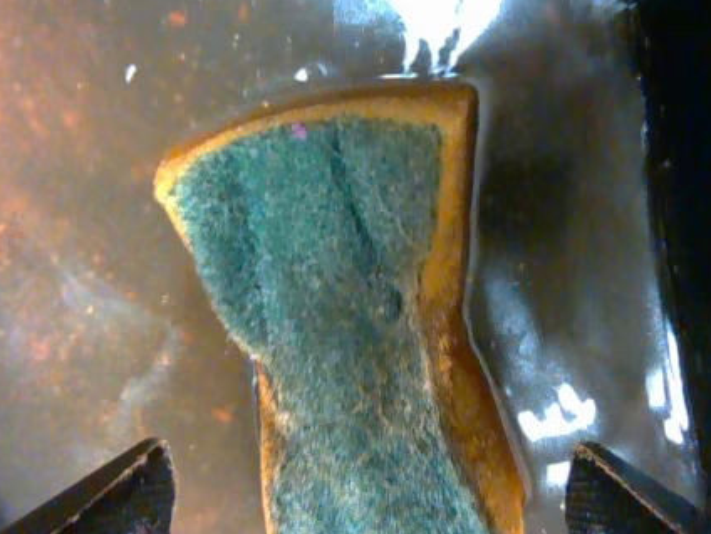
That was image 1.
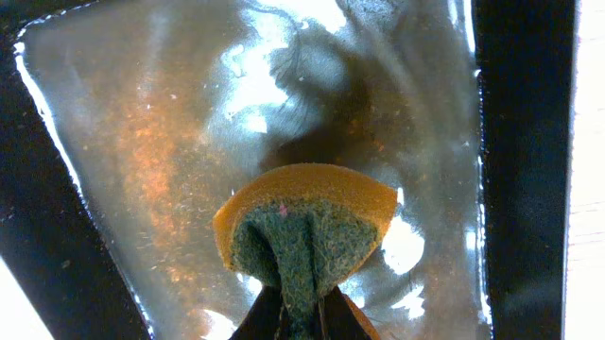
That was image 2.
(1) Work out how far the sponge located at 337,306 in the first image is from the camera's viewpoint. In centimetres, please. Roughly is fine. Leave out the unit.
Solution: 9
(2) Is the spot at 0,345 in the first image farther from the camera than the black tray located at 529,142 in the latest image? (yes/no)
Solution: Yes
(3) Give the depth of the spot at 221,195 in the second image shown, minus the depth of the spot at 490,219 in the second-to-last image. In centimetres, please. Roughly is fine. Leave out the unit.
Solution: 3
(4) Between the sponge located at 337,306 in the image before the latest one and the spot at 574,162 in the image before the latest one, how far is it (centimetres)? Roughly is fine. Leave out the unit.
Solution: 5
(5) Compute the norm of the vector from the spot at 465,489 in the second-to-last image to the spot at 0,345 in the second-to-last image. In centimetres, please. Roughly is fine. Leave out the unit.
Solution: 11
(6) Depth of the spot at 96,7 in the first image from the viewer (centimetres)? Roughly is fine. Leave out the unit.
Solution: 10
